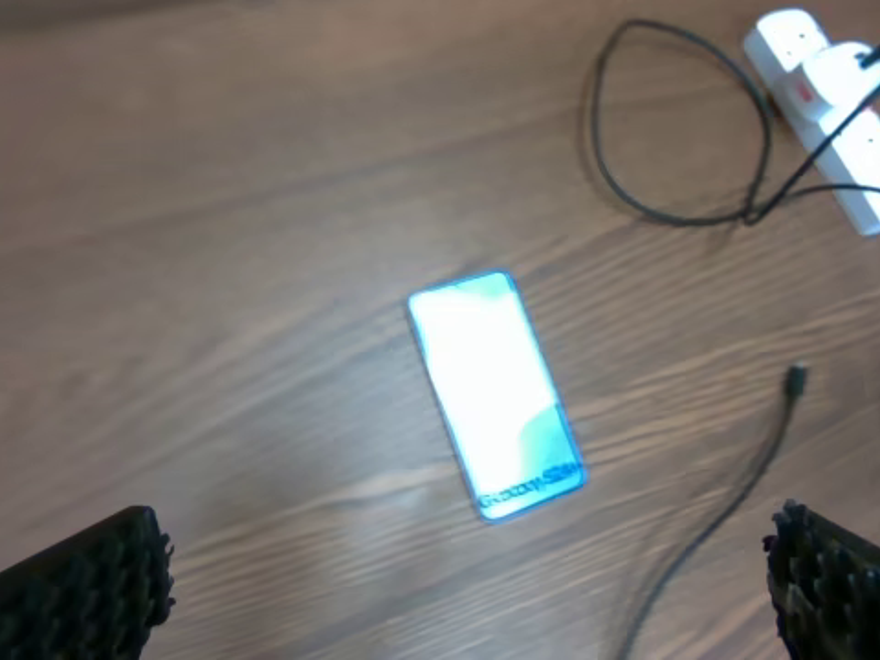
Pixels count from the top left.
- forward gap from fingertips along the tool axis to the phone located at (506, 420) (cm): 26
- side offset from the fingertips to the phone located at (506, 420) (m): right by 0.04
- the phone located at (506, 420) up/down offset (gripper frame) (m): down by 0.15
